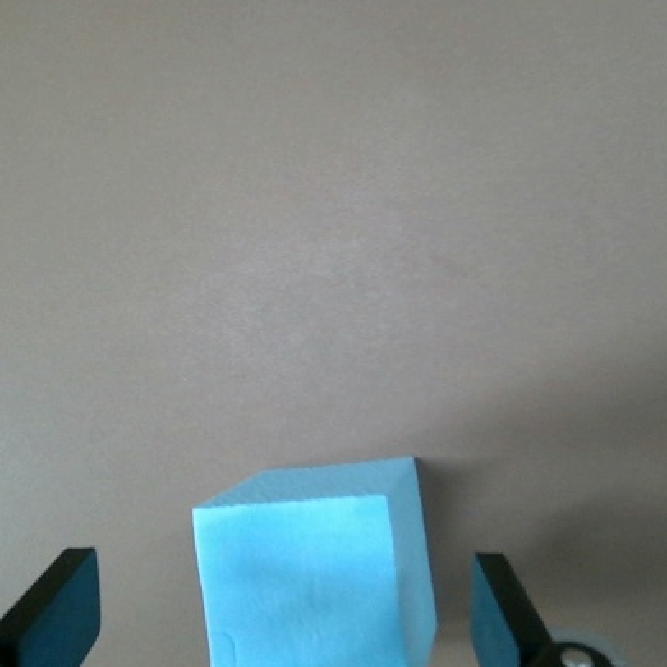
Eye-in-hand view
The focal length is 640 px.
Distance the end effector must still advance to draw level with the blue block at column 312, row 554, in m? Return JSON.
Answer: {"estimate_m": 0.006}
